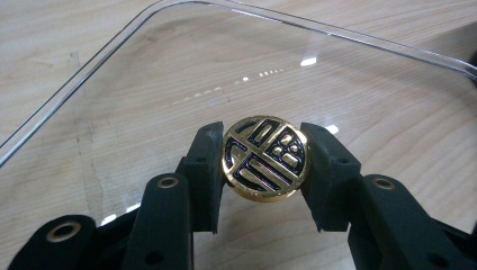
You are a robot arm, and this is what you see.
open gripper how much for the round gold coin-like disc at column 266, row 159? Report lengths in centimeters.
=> approx. 3.2 cm
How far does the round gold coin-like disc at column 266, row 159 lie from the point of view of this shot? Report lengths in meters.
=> approx. 0.090 m
